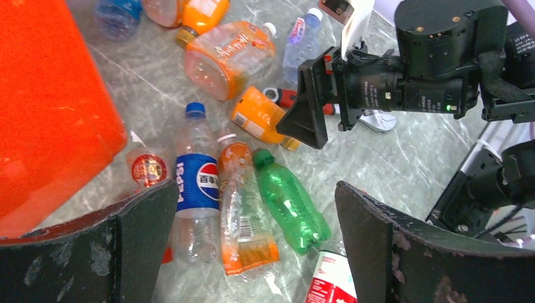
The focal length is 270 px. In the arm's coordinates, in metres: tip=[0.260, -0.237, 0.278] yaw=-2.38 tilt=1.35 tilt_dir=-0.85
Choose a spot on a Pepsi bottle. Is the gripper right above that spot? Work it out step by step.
Pepsi bottle: at (195, 239)
Where the gripper would land: (230, 241)
Gap right in the picture ≈ -0.042 m
Gap up in the picture ≈ 0.001 m
Picture right, in the arm's axes = (cos(yaw), sin(yaw)) = (cos(-2.38), sin(-2.38)) = (-0.724, -0.690)
Picture up, in the arm's axes = (-sin(yaw), cos(yaw)) = (0.690, -0.724)
Move = gap right × picture right + gap up × picture up = -0.042 × (-0.724, -0.690) + 0.001 × (0.690, -0.724) = (0.031, 0.028) m
Goal = tip + move = (0.260, -0.237) + (0.031, 0.028) = (0.291, -0.209) m
Length of the move = √(0.031² + 0.028²) = 0.042 m
Lined up (within 0.02 m)? 0.042 ≥ 0.02, so no
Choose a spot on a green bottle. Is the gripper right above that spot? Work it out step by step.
Green bottle: at (299, 219)
Where the gripper would land: (230, 241)
Gap right in the picture ≈ 0.088 m
Gap up in the picture ≈ 0.030 m
Picture right, in the arm's axes = (cos(yaw), sin(yaw)) = (cos(-2.38), sin(-2.38)) = (-0.724, -0.690)
Picture up, in the arm's axes = (-sin(yaw), cos(yaw)) = (0.690, -0.724)
Move = gap right × picture right + gap up × picture up = 0.088 × (-0.724, -0.690) + 0.030 × (0.690, -0.724) = (-0.043, -0.082) m
Goal = tip + move = (0.260, -0.237) + (-0.043, -0.082) = (0.217, -0.319) m
Length of the move = √((-0.043)² + (-0.082)²) = 0.093 m
Lined up (within 0.02 m)? 0.093 ≥ 0.02, so no
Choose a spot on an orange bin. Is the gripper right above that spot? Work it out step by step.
Orange bin: at (64, 132)
Where the gripper would land: (230, 241)
Gap right in the picture ≈ -0.185 m
Gap up in the picture ≈ 0.092 m
Picture right, in the arm's axes = (cos(yaw), sin(yaw)) = (cos(-2.38), sin(-2.38)) = (-0.724, -0.690)
Picture up, in the arm's axes = (-sin(yaw), cos(yaw)) = (0.690, -0.724)
Move = gap right × picture right + gap up × picture up = -0.185 × (-0.724, -0.690) + 0.092 × (0.690, -0.724) = (0.197, 0.061) m
Goal = tip + move = (0.260, -0.237) + (0.197, 0.061) = (0.457, -0.176) m
Length of the move = √(0.197² + 0.061²) = 0.206 m
Lined up (within 0.02 m)? 0.206 ≥ 0.02, so no
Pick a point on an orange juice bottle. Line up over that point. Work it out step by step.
Orange juice bottle: at (229, 56)
Where the gripper would land: (230, 241)
Gap right in the picture ≈ -0.022 m
Gap up in the picture ≈ 0.296 m
Picture right, in the arm's axes = (cos(yaw), sin(yaw)) = (cos(-2.38), sin(-2.38)) = (-0.724, -0.690)
Picture up, in the arm's axes = (-sin(yaw), cos(yaw)) = (0.690, -0.724)
Move = gap right × picture right + gap up × picture up = -0.022 × (-0.724, -0.690) + 0.296 × (0.690, -0.724) = (0.220, -0.199) m
Goal = tip + move = (0.260, -0.237) + (0.220, -0.199) = (0.480, -0.436) m
Length of the move = √(0.220² + (-0.199)²) = 0.297 m
Already lined up (within 0.02 m)? 0.297 ≥ 0.02, so no
